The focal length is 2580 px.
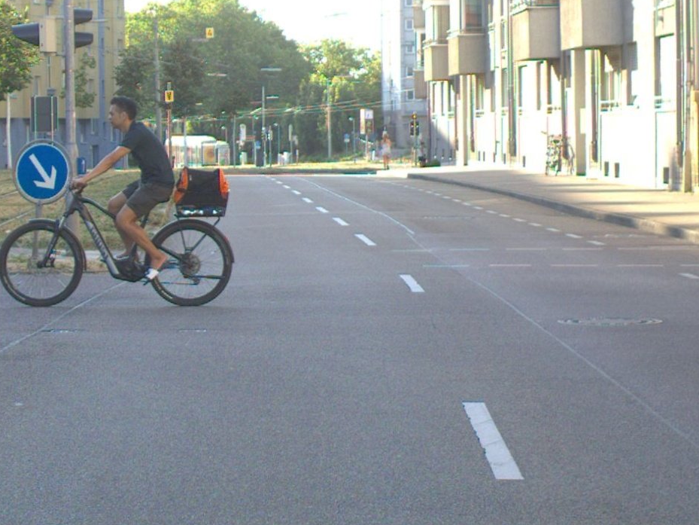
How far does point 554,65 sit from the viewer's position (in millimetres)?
71996

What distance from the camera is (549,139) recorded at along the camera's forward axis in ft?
244

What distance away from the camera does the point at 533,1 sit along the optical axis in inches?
2700

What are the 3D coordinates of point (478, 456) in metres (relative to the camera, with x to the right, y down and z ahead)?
(0.59, 0.89, 11.96)

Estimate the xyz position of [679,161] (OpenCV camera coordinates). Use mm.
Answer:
(6605, -2002, 51851)

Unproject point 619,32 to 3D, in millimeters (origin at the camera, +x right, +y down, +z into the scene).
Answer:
(5835, -4954, 55956)

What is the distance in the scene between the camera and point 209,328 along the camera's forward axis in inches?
745

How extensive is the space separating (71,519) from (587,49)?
55.9 meters

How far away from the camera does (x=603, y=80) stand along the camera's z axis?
208 feet

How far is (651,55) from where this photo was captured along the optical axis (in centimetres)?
5556

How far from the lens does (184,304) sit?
21.4 metres

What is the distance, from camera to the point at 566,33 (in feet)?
215

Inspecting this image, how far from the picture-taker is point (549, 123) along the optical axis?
7419 centimetres
